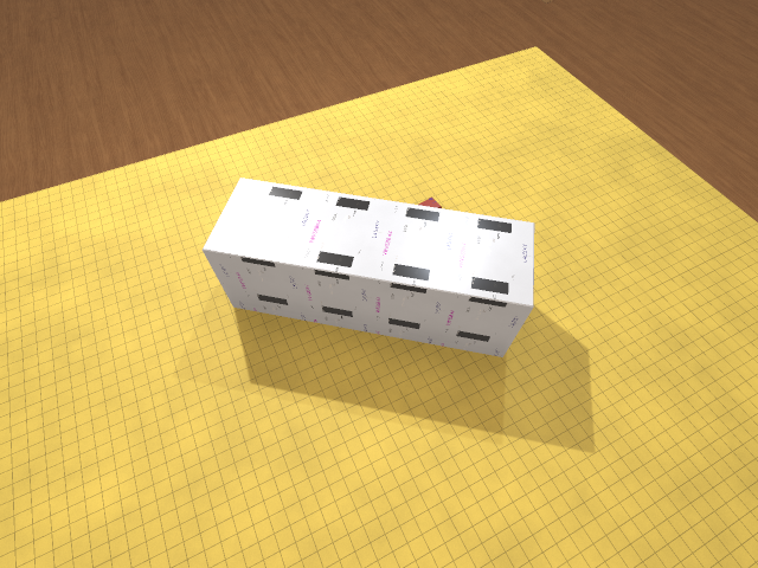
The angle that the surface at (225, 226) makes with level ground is 0°.
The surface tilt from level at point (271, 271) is 90°.
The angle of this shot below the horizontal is 57°.
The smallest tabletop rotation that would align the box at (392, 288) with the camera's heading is 79°.
